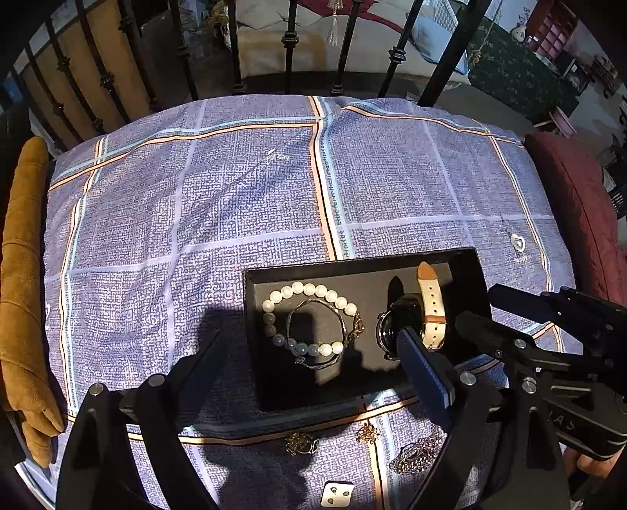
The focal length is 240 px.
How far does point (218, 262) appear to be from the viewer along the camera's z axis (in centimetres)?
19.4

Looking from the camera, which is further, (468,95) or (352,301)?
(468,95)

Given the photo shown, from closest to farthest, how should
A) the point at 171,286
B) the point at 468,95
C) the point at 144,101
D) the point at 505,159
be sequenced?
the point at 171,286
the point at 505,159
the point at 144,101
the point at 468,95

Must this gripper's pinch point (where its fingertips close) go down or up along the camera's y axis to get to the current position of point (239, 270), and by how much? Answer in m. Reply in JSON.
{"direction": "up", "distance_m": 0.030}

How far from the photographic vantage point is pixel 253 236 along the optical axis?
0.21 m

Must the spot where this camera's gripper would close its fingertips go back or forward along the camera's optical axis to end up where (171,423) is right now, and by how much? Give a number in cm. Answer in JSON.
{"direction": "back", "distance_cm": 7.7}

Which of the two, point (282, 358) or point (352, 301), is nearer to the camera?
point (282, 358)

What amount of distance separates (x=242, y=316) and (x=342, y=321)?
0.08 meters

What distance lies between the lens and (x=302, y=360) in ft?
0.59

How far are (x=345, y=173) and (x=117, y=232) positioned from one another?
251 mm

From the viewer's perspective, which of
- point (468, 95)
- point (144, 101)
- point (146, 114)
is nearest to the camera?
point (144, 101)

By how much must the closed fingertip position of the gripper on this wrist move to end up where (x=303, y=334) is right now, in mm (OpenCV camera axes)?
(-7, 21, 56)

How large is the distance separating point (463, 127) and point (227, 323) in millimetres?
432

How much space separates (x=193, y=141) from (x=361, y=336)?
275 millimetres

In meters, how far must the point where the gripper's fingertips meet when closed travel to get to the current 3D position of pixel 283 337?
0.06

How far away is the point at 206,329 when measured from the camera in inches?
6.91

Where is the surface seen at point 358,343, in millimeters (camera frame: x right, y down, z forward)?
(38, 66, 190)

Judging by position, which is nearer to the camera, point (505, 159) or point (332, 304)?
point (332, 304)

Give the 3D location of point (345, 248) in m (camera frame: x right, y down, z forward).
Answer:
(0.030, -0.014, 0.215)

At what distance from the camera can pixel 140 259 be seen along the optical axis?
0.19m

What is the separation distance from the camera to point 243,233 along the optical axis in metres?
0.21

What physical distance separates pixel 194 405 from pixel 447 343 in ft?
0.70

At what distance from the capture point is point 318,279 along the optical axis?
20.1cm

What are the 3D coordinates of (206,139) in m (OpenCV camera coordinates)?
(-0.123, -0.144, 0.234)

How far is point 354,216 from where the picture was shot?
0.23m

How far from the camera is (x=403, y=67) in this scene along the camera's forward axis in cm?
69.9

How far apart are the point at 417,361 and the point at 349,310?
4.07 inches
